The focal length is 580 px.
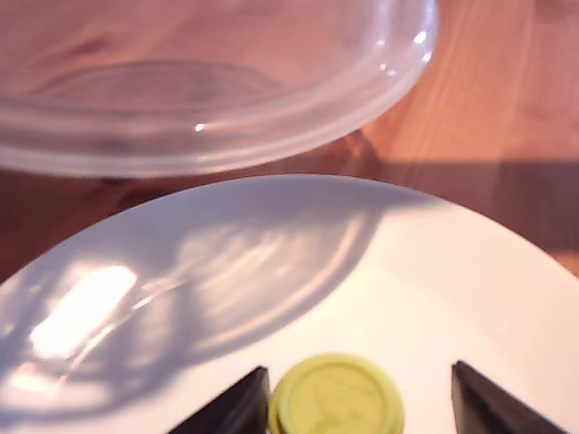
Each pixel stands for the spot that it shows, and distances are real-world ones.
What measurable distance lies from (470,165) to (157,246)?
0.138m

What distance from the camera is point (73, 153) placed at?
0.141 metres

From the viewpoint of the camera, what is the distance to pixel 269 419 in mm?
123

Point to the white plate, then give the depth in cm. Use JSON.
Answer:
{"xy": [522, 326], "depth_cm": 16.8}

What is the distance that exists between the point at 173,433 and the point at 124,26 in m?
0.292

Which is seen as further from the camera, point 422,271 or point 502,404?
point 422,271

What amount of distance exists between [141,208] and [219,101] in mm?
101

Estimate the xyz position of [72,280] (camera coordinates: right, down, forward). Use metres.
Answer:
(-0.068, 0.020, 0.188)

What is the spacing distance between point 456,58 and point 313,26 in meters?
0.085

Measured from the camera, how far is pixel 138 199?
0.239m

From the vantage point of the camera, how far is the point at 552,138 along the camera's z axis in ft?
0.866

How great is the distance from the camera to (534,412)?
9.8cm

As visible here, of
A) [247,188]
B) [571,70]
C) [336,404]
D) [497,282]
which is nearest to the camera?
[336,404]

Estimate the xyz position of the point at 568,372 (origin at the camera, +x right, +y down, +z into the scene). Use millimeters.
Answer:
(78, 44, 154)

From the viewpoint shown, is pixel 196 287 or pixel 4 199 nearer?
pixel 196 287

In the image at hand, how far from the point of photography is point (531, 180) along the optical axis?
0.243 m

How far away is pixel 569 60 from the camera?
1.032 feet

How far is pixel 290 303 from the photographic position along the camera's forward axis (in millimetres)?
190
